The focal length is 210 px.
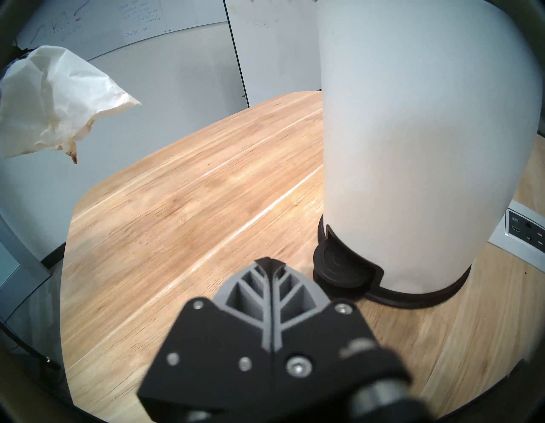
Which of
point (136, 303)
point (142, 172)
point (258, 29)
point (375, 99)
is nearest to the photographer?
point (375, 99)

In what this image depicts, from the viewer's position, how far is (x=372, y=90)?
10.0cm

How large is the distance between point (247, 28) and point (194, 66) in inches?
21.73

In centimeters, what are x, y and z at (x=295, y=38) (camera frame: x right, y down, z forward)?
(27.4, -172.0, 192.6)

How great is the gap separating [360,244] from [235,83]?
7.424 feet

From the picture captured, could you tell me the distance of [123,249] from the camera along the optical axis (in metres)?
0.309

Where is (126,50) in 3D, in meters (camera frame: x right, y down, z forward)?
(-1.055, -1.150, 1.251)

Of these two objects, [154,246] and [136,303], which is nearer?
[136,303]

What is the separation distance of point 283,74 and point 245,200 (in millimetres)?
2157

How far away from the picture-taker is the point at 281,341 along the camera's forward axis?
6.0 cm

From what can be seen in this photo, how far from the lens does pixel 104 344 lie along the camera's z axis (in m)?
0.192

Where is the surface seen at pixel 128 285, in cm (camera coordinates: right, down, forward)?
(-18.8, 10.5, 25.3)

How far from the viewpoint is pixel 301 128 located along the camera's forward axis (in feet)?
1.783

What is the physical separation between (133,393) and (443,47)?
0.329m

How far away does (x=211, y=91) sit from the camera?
6.116ft

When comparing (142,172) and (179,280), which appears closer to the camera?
(179,280)

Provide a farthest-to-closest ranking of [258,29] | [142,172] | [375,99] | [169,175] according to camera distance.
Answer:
[258,29]
[142,172]
[169,175]
[375,99]

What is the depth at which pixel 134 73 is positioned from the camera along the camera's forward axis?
1.371 m

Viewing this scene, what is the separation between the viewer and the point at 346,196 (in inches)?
6.27

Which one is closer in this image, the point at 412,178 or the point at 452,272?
the point at 412,178

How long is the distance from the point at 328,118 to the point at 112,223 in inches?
16.84

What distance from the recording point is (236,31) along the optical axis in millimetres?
1505

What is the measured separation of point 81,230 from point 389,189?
0.534 m
